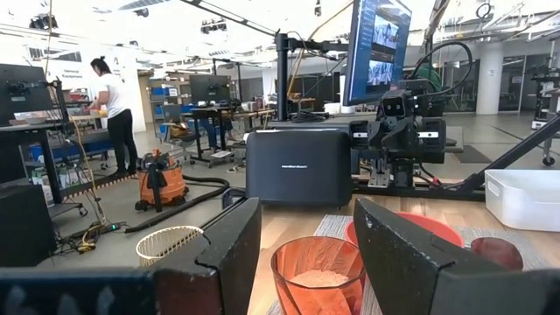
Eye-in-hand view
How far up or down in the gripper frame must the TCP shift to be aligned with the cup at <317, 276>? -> Down 16.3cm.
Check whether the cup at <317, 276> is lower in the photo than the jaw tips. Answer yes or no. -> Yes.
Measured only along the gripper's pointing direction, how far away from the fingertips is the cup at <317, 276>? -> 14.4cm.
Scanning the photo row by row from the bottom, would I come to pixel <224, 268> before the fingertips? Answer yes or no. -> Yes.
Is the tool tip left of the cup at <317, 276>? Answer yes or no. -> Yes.
